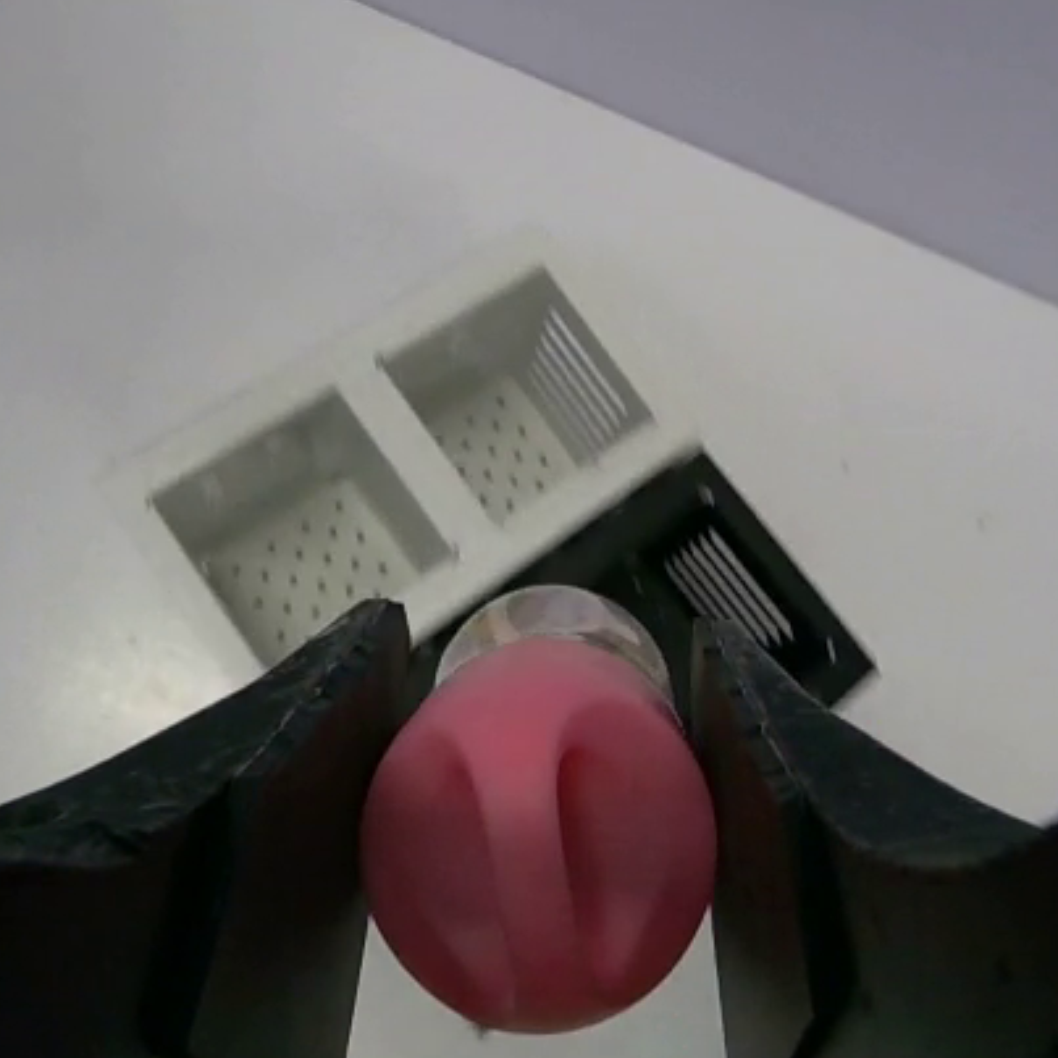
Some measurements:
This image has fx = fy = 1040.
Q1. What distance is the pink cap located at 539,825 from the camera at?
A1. roughly 4 inches

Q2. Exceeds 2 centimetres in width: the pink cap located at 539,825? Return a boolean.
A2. true

